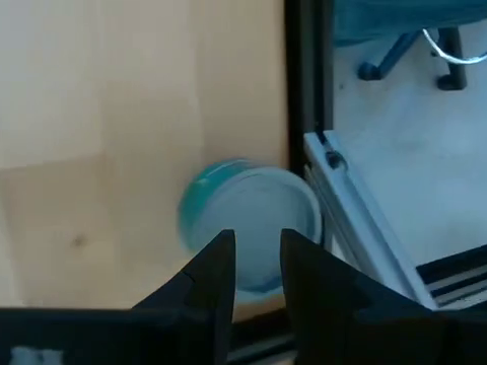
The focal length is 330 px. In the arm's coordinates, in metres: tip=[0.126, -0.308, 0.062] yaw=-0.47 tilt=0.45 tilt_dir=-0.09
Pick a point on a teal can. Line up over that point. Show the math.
Teal can: pixel (247, 197)
Where the gripper would land: (210, 213)
Offset right in the picture ≈ 0.018 m
Offset up in the picture ≈ 0.006 m
Picture right, in the arm's axes = (cos(yaw), sin(yaw)) = (cos(-0.47), sin(-0.47)) = (0.892, -0.453)
Picture up, in the arm's axes = (-sin(yaw), cos(yaw)) = (0.453, 0.892)
Move = offset right × picture right + offset up × picture up = 0.018 × (0.892, -0.453) + 0.006 × (0.453, 0.892) = (0.019, -0.003) m
Target = tip + move = (0.126, -0.308) + (0.019, -0.003) = (0.145, -0.311) m
Length of the move = √(0.019² + (-0.003)²) = 0.019 m
Lined up already (within 0.02 m)? 0.019 < 0.02, so yes
